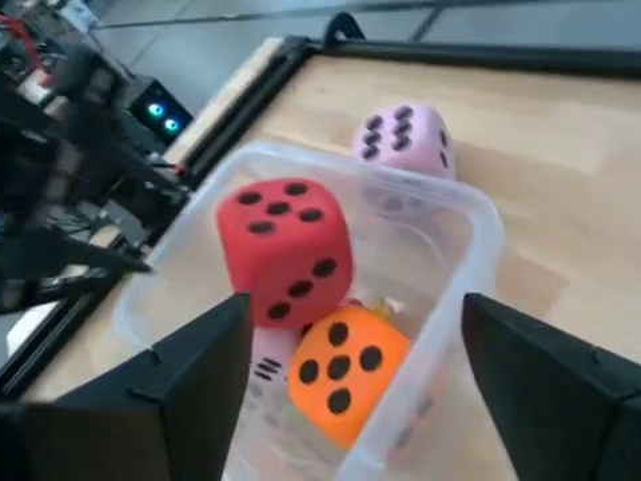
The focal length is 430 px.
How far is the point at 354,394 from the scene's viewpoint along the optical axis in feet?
0.853

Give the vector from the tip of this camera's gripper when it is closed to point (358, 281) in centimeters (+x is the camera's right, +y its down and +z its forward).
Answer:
(2.6, 2.2, 31.9)

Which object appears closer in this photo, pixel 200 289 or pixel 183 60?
pixel 200 289

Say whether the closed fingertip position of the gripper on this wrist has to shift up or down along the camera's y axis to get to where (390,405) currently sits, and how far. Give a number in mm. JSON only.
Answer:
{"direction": "down", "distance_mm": 51}

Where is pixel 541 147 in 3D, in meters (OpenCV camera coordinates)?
(0.204, -0.086, 0.397)

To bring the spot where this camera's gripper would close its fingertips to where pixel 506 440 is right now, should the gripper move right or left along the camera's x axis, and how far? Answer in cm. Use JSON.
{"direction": "right", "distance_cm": 2.6}

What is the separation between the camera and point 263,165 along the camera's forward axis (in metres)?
0.377

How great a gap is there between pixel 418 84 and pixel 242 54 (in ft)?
9.572

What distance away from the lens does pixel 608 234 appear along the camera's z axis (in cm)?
32.3

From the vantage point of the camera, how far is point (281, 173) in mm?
373

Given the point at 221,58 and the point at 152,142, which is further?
the point at 221,58

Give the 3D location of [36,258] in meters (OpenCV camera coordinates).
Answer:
(-0.186, 0.012, 0.285)

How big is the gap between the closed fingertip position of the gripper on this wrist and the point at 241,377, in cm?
3.4

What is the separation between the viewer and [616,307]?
0.963 ft

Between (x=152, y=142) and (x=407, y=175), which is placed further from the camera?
(x=152, y=142)

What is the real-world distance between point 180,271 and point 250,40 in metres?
3.191

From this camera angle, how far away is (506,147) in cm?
41.8

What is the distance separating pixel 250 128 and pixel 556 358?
69.6 cm

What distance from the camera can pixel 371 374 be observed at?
0.856ft

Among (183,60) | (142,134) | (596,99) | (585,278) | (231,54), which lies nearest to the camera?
(585,278)

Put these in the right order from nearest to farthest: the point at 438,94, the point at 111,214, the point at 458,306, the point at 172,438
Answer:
1. the point at 172,438
2. the point at 458,306
3. the point at 438,94
4. the point at 111,214

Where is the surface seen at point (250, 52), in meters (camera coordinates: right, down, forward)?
(-0.516, -1.380, 3.186)

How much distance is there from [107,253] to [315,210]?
18.2 cm

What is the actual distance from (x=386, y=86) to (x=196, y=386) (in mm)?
569

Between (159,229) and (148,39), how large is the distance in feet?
15.171

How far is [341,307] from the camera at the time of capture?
310 millimetres

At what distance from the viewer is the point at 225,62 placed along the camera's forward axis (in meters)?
3.223
